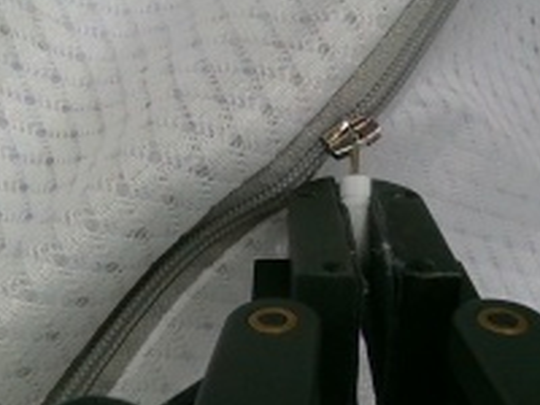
**Question:** The spot at (31, 28) or the metal slider at (349, 136): which one is nearer the camera? Return JSON.
**Answer:** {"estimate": "metal slider at (349, 136)"}

**Question:** Checking: how far is the grey zipper at (260, 203) from my camera right now, in cm? Return JSON.
**Answer:** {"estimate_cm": 10.0}

**Question:** In this picture, how far from the camera is the spot at (465, 368), in cm? Return JSON.
**Answer:** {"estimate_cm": 6.5}

**Question:** What is the true 3D distance from the metal slider at (349, 136) to the grey zipper at (260, 203), in cm? Return JSON.
**Answer:** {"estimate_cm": 1.9}

**Question:** The spot at (122, 263) — depth, in cm? Return JSON.
**Answer:** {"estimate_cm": 11.2}

**Question:** distance from camera to the spot at (85, 174), in cm? Return JSON.
**Answer:** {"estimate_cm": 11.3}

